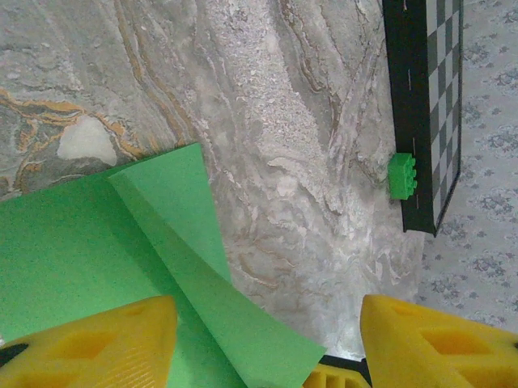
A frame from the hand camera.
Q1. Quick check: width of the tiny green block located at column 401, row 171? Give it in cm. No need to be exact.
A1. Around 3 cm

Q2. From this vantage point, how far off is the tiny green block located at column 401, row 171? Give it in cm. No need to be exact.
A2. Around 37 cm

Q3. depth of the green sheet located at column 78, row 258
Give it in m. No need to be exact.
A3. Around 0.12 m

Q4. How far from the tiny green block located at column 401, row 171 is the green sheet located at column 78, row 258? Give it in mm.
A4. Around 348 mm

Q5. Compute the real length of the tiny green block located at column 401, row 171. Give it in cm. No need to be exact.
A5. Around 6 cm

